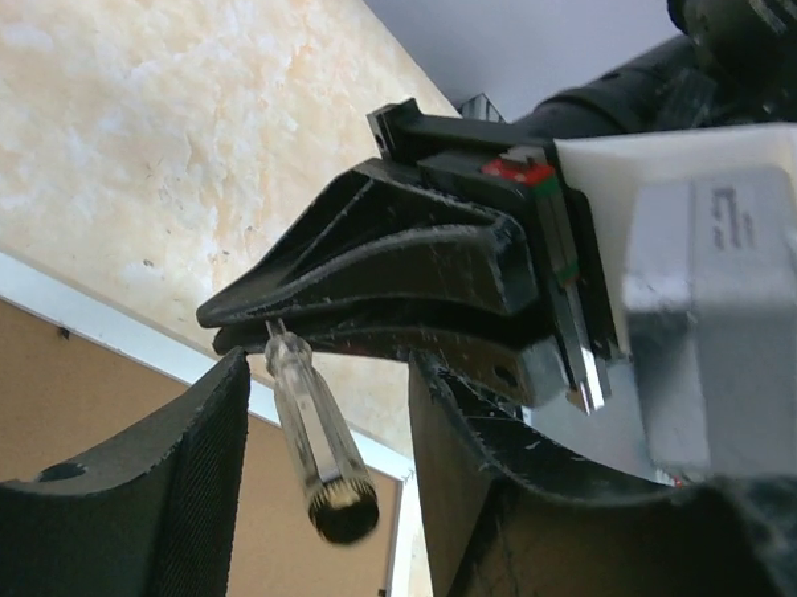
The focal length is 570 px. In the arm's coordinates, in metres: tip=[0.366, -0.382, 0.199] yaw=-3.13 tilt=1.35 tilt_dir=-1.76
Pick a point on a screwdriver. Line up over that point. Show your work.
Screwdriver: pixel (317, 436)
Going straight down, the gripper lands at: (330, 364)
Gap right in the picture ≈ -0.007 m
Gap up in the picture ≈ -0.020 m
Picture right, in the arm's axes = (cos(yaw), sin(yaw)) = (cos(-3.13), sin(-3.13)) = (-1.000, -0.012)
Picture up, in the arm's axes = (-sin(yaw), cos(yaw)) = (0.012, -1.000)
Move = gap right × picture right + gap up × picture up = -0.007 × (-1.000, -0.012) + (-0.020) × (0.012, -1.000) = (0.007, 0.020) m
Goal = tip + move = (0.366, -0.382) + (0.007, 0.020) = (0.373, -0.362) m
Length of the move = √(0.007² + 0.020²) = 0.021 m
Already lined up (within 0.02 m)? 0.021 ≥ 0.02, so no
